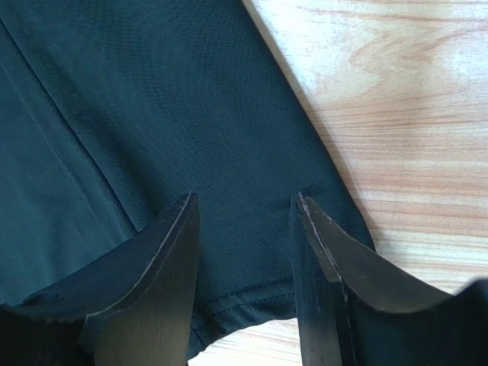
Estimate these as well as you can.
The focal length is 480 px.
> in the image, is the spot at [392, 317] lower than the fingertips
Yes.
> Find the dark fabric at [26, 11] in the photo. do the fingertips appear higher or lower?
In the photo, the fingertips appear lower than the dark fabric at [26, 11].
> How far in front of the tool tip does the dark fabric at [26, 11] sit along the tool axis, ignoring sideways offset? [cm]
Looks like 11.2cm.
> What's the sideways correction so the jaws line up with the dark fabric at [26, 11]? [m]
For the dark fabric at [26, 11]: 0.103m to the left.
